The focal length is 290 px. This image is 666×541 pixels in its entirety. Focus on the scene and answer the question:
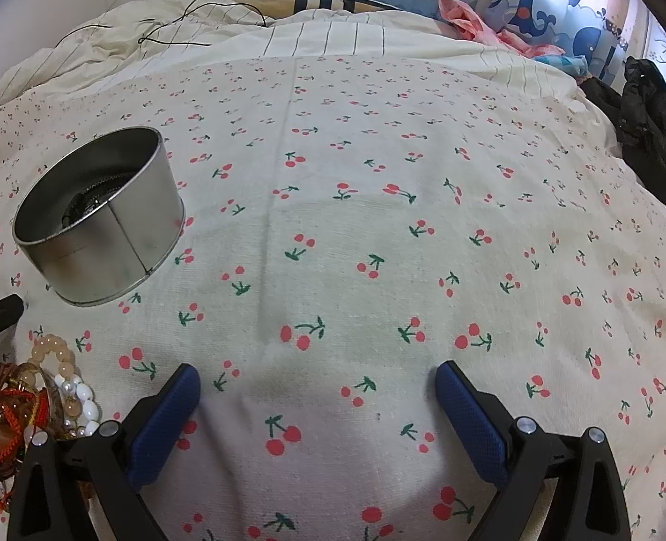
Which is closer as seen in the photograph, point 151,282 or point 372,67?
point 151,282

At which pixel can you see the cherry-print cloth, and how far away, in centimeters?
(364,207), 14.3 centimeters

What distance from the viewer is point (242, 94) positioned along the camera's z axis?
0.259m

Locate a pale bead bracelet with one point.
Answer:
[52, 348]

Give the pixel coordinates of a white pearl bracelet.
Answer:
(81, 397)

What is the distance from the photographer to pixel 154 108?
9.61 inches

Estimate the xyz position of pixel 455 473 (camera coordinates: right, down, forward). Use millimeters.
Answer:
(45, 70, 77)

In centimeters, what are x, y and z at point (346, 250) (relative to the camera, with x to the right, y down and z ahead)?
(0.6, -0.9, 12.9)

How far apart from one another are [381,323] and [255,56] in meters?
0.531

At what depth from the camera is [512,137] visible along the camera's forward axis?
231 mm

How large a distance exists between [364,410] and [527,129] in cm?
33.8

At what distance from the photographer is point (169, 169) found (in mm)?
125

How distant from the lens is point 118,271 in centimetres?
10.6

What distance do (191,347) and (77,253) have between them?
0.066 metres

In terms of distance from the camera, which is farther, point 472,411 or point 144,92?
point 144,92

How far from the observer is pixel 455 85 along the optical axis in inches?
12.22

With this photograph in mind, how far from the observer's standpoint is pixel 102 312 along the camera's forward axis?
104 millimetres

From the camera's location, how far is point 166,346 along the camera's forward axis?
100 millimetres

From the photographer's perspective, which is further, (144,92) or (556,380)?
(144,92)

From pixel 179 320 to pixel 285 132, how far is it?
151 millimetres
